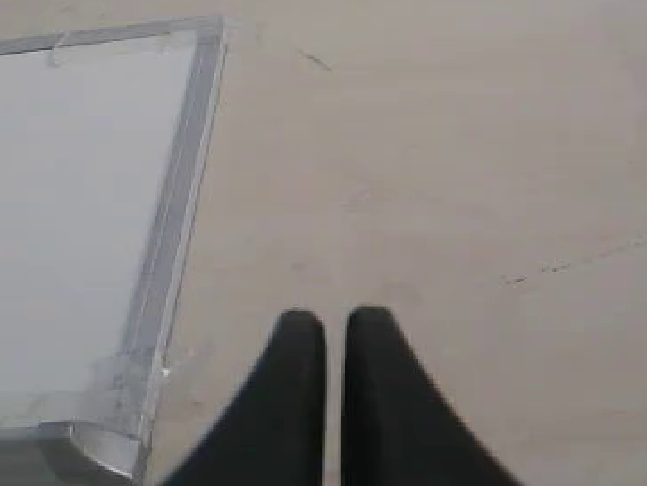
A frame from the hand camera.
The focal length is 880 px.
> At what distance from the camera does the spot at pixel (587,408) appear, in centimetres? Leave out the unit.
30.2
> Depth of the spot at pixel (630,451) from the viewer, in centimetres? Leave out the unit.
28.9
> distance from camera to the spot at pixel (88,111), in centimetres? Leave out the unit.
47.3
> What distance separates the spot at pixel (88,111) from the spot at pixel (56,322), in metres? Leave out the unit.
0.147
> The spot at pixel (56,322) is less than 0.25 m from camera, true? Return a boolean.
False
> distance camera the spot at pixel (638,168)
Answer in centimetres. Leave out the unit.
37.6
